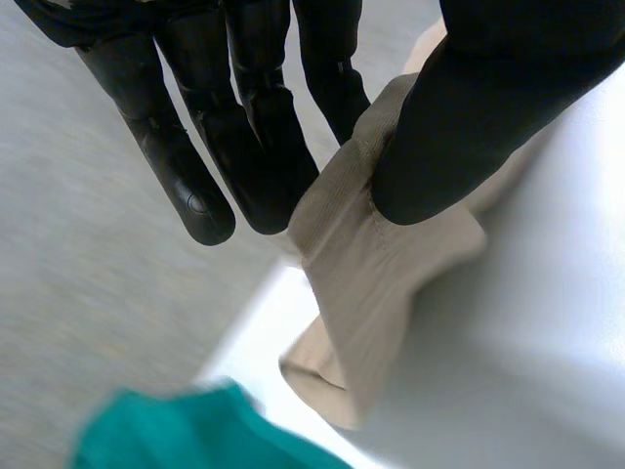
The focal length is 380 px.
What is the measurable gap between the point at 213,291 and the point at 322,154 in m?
0.33

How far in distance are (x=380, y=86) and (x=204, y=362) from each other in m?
0.64

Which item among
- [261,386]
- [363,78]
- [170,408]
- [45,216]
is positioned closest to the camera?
[170,408]

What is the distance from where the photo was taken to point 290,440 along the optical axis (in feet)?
1.14

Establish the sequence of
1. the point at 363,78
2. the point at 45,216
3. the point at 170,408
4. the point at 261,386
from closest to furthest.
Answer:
1. the point at 170,408
2. the point at 261,386
3. the point at 45,216
4. the point at 363,78

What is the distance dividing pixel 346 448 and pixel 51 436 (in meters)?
0.52

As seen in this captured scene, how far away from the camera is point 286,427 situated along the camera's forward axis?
1.237ft

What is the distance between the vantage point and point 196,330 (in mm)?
652

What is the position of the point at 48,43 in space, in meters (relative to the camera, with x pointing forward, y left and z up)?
(0.580, 0.404, 0.297)

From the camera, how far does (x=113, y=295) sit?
60.6 cm

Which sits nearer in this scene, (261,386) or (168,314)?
(261,386)

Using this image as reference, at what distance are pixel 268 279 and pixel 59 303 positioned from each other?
0.33m

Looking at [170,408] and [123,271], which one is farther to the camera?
[123,271]

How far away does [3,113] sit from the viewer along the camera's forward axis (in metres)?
0.56

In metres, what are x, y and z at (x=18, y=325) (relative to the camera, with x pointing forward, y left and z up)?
(0.559, 0.435, -0.130)

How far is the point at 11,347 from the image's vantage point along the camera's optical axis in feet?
1.82

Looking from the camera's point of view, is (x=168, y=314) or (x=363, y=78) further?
(x=363, y=78)

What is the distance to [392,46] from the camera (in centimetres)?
80.8

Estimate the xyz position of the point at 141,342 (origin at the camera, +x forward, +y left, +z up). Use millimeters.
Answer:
(620, 280, -170)

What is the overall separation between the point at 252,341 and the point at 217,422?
0.873 feet

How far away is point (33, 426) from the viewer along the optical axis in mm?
564

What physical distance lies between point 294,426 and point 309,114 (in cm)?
55.7

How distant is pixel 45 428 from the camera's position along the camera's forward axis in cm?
57.0
